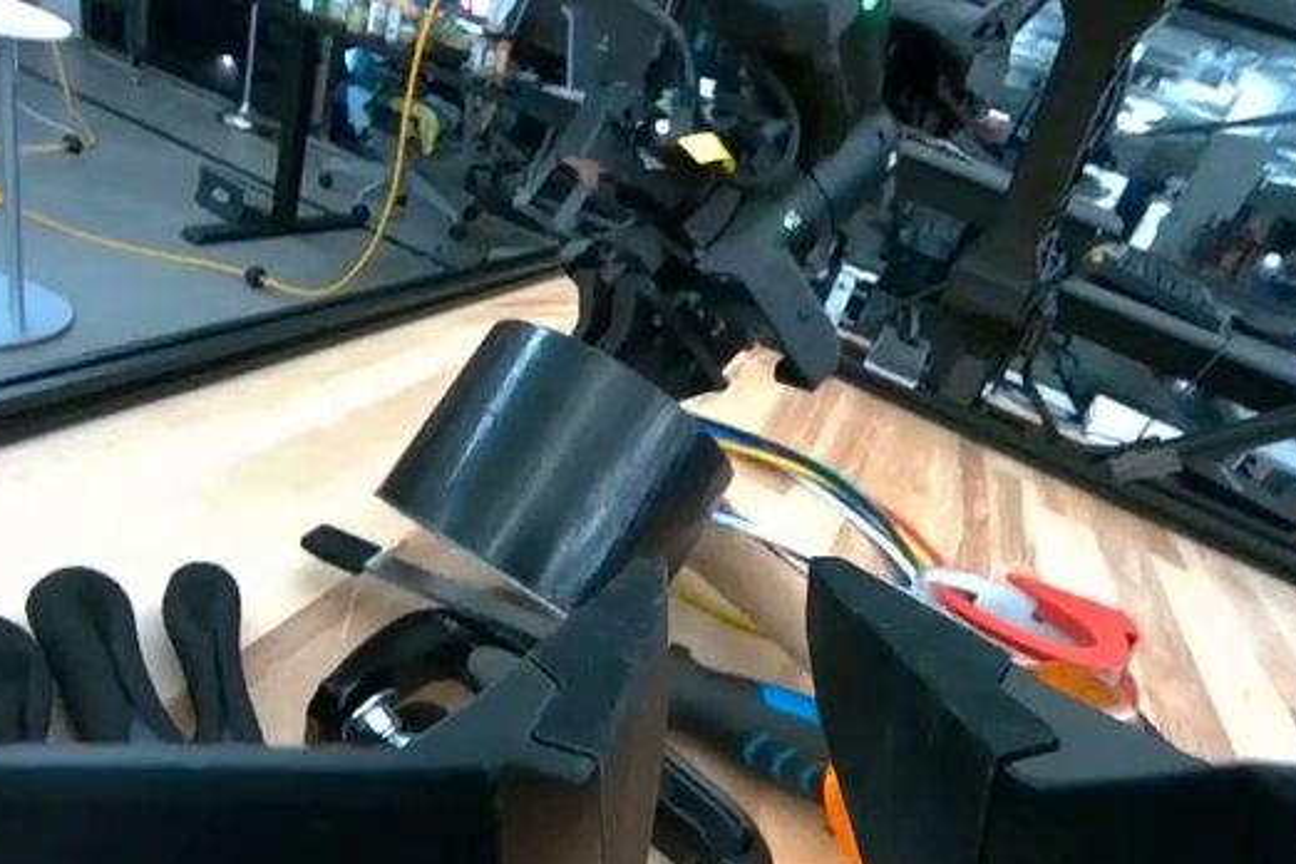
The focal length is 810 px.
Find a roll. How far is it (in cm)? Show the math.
Pixel: (552, 468)
Edges: (497, 570), (633, 371)
Size in pixels = sqrt((633 - 497)^2 + (570 - 371)^2) = 241 px
Physical size: about 7.8 cm
Distance from the camera = focal length * physical size / size in pixels = 810 * 7.8 / 241 = 26.2 cm
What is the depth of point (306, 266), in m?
2.69
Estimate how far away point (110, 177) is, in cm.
282.2
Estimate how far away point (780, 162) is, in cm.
31.8
